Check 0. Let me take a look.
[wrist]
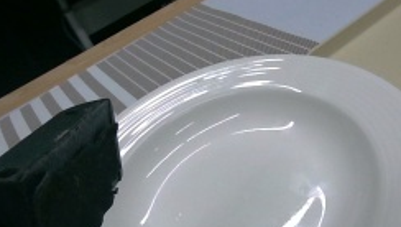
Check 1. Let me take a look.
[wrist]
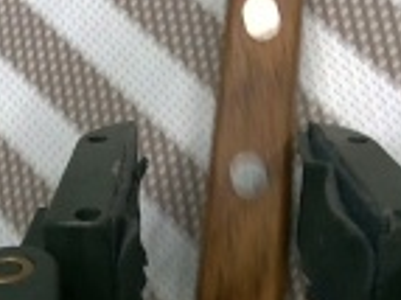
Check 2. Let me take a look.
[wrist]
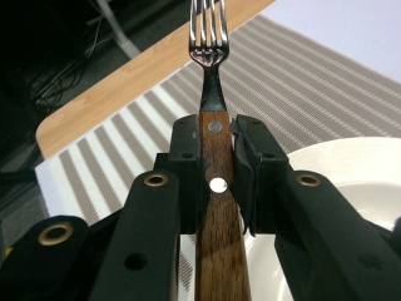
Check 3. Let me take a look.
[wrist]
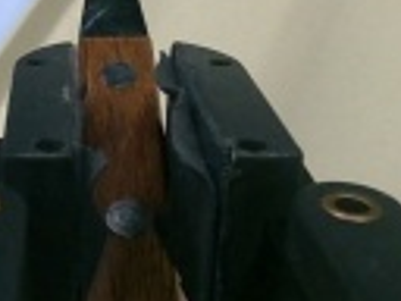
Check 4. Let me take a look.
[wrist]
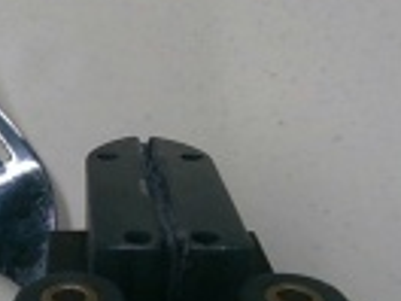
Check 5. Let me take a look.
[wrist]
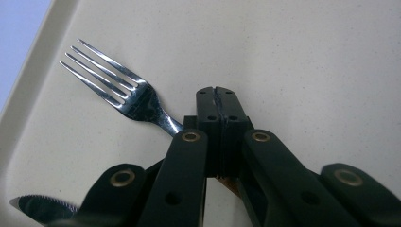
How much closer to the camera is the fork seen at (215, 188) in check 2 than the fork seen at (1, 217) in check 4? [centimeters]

2.4 cm

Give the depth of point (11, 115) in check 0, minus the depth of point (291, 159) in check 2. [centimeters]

20.8 cm

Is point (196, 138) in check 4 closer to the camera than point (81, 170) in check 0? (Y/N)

N

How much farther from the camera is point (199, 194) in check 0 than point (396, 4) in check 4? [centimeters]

8.0 cm

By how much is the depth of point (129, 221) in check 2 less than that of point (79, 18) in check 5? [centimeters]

8.5 cm

